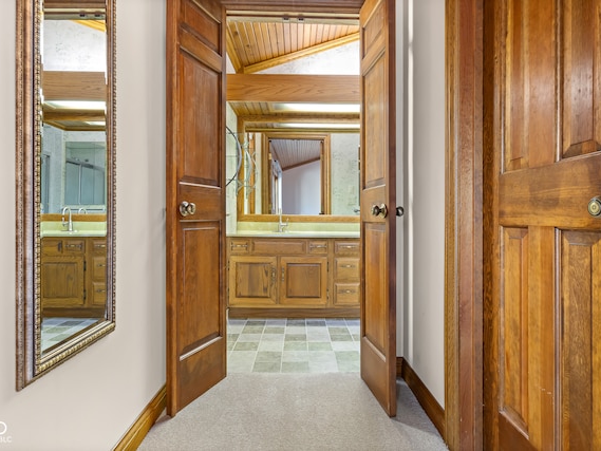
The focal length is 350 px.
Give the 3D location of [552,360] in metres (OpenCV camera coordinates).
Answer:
(0.74, 0.40, 1.02)

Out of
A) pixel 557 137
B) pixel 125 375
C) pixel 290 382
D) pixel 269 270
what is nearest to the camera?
pixel 557 137

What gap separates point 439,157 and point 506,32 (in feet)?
1.74

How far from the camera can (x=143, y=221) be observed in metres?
1.57

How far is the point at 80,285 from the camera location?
1.14 metres

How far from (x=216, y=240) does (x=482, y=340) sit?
1476 millimetres

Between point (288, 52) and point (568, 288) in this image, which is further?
point (288, 52)

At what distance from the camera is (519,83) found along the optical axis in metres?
1.19

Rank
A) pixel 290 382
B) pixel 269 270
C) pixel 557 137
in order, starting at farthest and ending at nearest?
pixel 269 270
pixel 290 382
pixel 557 137

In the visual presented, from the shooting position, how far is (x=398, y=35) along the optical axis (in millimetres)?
2171

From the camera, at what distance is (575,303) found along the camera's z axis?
944 mm

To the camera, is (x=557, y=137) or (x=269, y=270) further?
(x=269, y=270)

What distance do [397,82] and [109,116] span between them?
165 cm

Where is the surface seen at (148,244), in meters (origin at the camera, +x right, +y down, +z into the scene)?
(-0.70, 0.09, 1.61)

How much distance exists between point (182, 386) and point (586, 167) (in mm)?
1869

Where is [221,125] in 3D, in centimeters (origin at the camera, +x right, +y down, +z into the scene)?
(-49, -62, 216)

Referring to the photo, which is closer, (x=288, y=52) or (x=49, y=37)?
(x=49, y=37)

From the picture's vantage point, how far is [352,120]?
4093 millimetres

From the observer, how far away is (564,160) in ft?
3.19

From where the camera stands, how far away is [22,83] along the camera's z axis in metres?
0.87

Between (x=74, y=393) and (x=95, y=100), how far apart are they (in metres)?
0.97

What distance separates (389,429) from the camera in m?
1.60

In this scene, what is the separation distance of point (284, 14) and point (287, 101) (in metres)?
1.46
